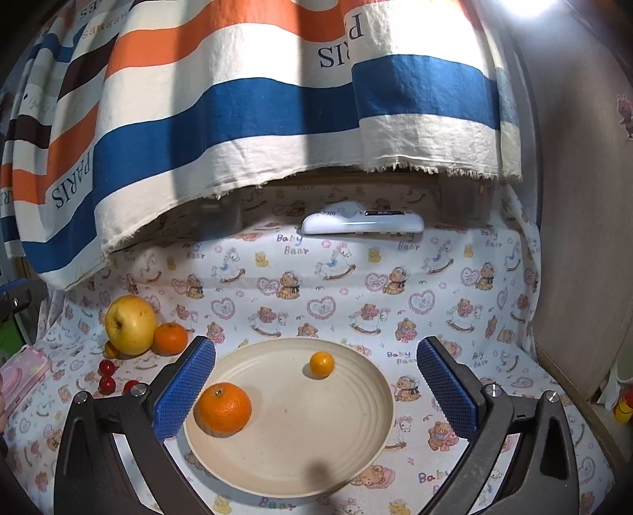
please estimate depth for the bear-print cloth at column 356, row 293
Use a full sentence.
Looking through the camera, the bear-print cloth at column 356, row 293 is about 29.5 centimetres away.
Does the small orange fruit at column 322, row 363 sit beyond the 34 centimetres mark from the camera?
No.
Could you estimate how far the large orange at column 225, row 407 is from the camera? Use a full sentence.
The camera sees the large orange at column 225, row 407 at a depth of 16.9 centimetres.
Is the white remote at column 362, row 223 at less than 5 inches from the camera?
No.
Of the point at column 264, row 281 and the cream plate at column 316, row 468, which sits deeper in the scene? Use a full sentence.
Of the pair the point at column 264, row 281 and the cream plate at column 316, row 468, the one farther out is the point at column 264, row 281.
